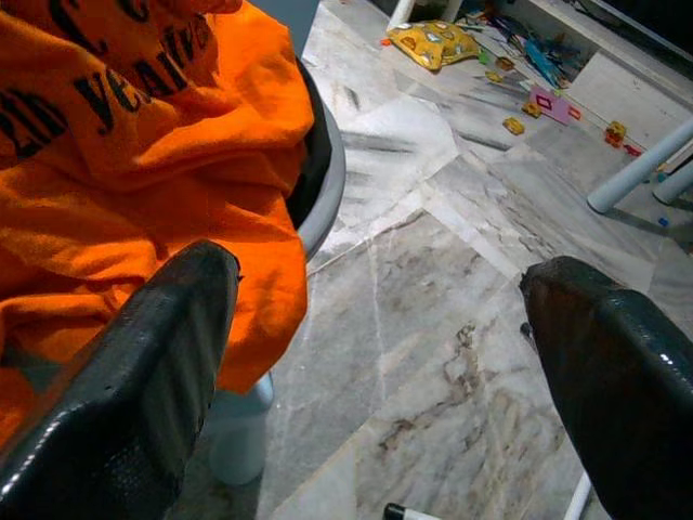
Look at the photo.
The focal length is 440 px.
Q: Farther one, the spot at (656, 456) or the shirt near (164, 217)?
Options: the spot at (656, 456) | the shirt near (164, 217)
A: the shirt near (164, 217)
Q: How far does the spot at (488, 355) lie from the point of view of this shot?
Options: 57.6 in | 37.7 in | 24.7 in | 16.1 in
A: 37.7 in
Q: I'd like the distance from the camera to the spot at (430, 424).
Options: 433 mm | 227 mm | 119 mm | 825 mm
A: 825 mm
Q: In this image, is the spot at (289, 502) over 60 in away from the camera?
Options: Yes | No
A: No
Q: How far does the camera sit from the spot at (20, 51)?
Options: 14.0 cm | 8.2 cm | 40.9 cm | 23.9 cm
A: 14.0 cm
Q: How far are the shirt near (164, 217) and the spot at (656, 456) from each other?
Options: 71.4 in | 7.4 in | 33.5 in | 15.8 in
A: 7.4 in
